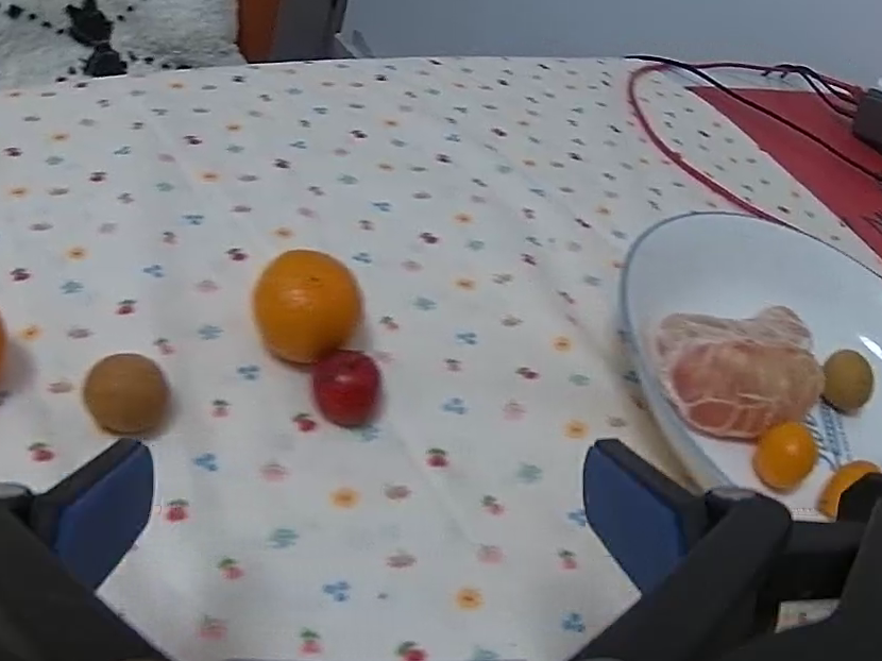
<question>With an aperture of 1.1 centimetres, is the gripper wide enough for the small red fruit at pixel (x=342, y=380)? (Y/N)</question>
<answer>N</answer>
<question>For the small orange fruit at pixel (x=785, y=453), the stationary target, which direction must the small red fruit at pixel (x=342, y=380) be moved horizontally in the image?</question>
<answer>right</answer>
